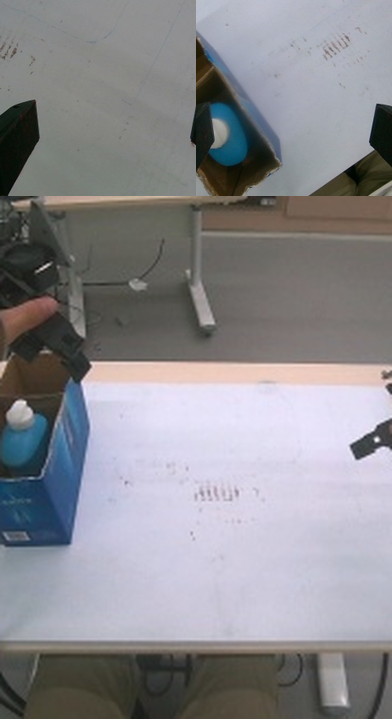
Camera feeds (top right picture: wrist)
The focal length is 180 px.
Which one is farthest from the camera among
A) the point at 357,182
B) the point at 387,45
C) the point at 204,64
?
the point at 357,182

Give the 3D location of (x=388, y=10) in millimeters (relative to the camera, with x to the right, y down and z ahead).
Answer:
(216, -204, 437)

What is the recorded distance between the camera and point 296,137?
387 mm

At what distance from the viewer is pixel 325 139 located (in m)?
0.395

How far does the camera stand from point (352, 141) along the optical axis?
402 millimetres

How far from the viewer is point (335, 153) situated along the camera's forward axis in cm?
39.8

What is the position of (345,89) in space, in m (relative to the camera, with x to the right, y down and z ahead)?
(0.112, -0.019, 0.404)

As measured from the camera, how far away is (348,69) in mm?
407

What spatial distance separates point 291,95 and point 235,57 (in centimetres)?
14.5

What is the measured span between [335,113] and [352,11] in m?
0.234

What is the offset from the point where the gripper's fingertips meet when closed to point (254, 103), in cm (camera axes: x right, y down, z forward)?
(-8.2, 0.4, 26.0)

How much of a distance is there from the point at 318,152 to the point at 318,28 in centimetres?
27.4

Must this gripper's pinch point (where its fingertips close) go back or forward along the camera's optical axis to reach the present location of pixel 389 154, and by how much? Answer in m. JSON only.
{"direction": "back", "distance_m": 0.025}

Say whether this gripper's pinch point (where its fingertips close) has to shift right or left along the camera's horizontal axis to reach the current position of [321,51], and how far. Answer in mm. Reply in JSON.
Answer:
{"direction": "right", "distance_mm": 62}

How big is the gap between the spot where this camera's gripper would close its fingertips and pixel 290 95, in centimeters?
27.2

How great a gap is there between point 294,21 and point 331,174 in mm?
344

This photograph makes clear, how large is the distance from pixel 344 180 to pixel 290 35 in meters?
0.410

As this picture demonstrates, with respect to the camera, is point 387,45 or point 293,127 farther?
point 387,45

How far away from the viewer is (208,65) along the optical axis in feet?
1.179

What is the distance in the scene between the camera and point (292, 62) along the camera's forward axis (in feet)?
1.275

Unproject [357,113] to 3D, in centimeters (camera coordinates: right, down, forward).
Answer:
(13.8, 3.5, 40.6)

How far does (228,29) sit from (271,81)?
149mm

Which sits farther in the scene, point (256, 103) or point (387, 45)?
point (387, 45)

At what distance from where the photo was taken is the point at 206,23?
367mm

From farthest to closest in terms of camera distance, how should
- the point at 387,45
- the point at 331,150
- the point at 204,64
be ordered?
the point at 387,45 → the point at 331,150 → the point at 204,64

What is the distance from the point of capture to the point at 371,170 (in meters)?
0.520
